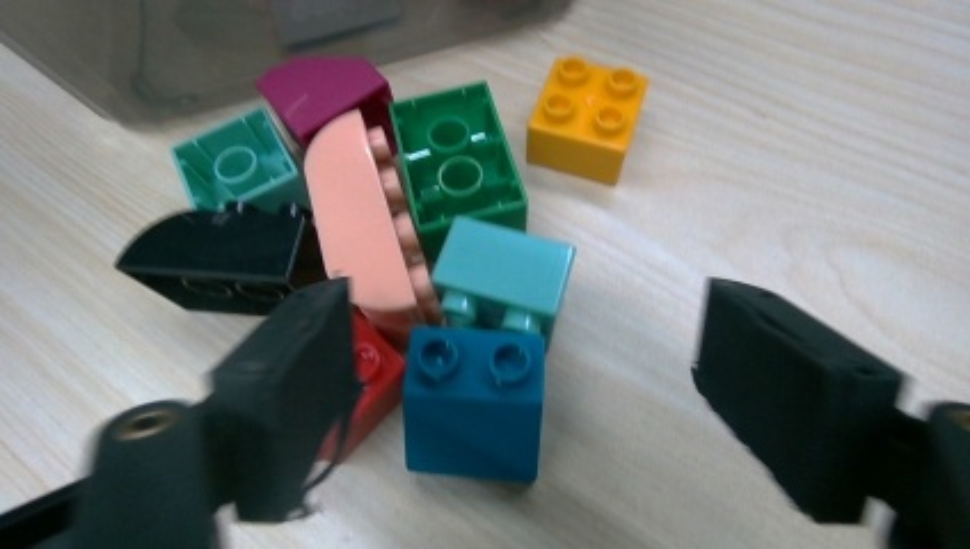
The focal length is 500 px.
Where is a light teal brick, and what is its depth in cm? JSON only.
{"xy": [511, 268], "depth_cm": 12.1}
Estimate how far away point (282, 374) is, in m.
0.064
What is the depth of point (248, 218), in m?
0.131
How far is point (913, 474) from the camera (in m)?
0.059
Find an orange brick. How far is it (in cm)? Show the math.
Pixel: (586, 113)
Edge pixels: (569, 171), (599, 66)
Apparent size = sqrt((599 - 569)^2 + (171 - 66)^2) = 109 px
Physical size: about 3.5 cm
Distance = focal length * physical size / apparent size = 500 * 3.5 / 109 = 16.1 cm
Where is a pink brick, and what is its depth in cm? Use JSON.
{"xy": [360, 225], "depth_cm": 12.8}
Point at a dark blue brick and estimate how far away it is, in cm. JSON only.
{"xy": [476, 401], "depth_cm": 10.9}
